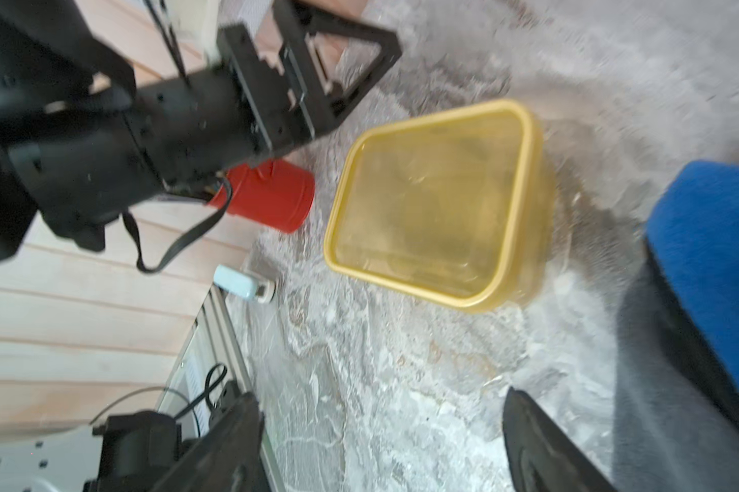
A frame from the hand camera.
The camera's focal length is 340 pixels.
[INFO] TCP approach distance the small yellow box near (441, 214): 21.2 centimetres
[INFO] end effector centering move for the grey cloth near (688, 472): 11.7 centimetres right, 5.3 centimetres down
[INFO] the grey cloth approach-axis distance ahead of gripper: 1.5 centimetres
[INFO] the small yellow box sideways distance from gripper: 4.7 centimetres right
